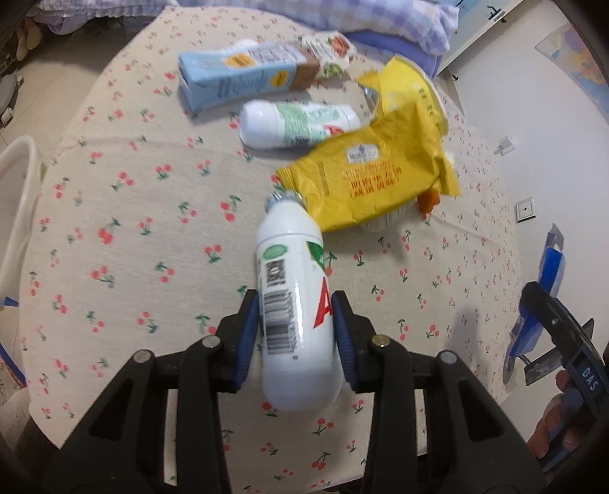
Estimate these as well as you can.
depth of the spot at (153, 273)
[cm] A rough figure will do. 12 cm
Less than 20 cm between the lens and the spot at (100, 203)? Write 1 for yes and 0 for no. 1
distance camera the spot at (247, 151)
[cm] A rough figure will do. 16 cm
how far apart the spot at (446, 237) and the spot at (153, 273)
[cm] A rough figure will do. 27 cm
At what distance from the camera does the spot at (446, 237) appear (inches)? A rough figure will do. 9 in
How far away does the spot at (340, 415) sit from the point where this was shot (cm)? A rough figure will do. 13 cm
